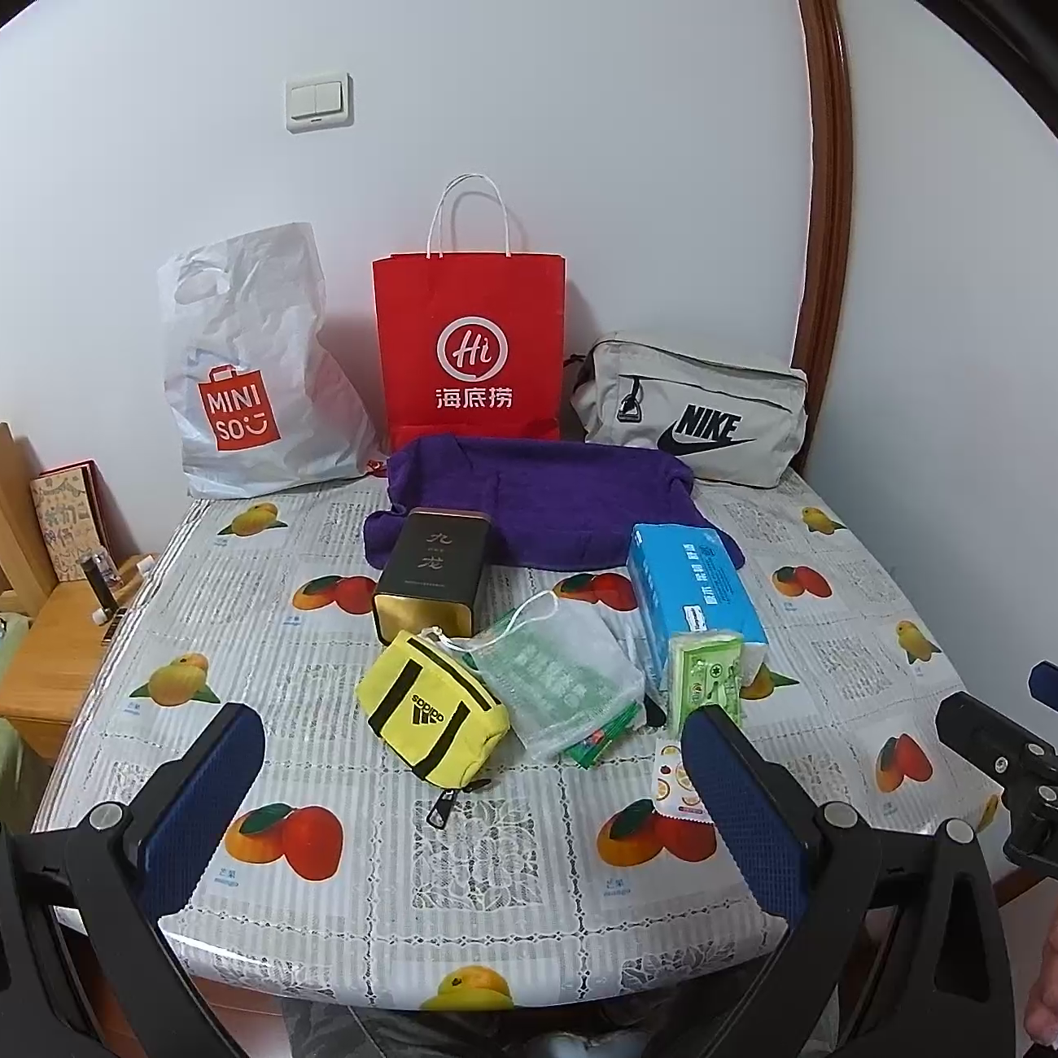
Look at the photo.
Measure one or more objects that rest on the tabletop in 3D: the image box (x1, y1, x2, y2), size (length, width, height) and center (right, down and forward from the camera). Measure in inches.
yellow zipper pouch: [356, 631, 509, 789], [3.9, 2.3, 2.2], [-2.5, 5.0, 12.2] in

